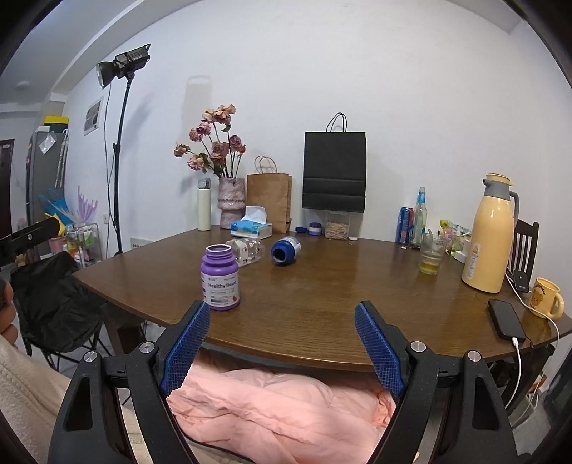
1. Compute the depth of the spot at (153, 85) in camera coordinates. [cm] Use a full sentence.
Measured from the camera, the spot at (153, 85) is 103.2 cm away.
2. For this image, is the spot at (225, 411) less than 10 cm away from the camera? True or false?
false
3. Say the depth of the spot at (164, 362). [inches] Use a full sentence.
The estimated depth of the spot at (164, 362) from the camera is 2.4 in.
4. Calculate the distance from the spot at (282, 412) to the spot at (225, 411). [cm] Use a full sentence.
The real-world distance between the spot at (282, 412) and the spot at (225, 411) is approximately 8.2 cm.
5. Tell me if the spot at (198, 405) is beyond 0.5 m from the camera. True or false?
false
